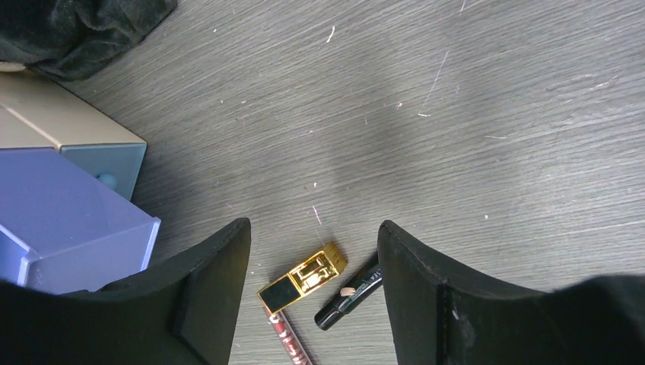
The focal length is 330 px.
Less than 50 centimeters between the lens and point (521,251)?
Yes
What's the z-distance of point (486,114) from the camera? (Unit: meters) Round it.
Approximately 0.21 meters
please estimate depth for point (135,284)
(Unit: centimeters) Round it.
Approximately 8 centimeters
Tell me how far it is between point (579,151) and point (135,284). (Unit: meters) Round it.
Approximately 0.24 meters
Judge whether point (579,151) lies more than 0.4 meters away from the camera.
No
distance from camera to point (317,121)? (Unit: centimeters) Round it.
Approximately 25 centimeters
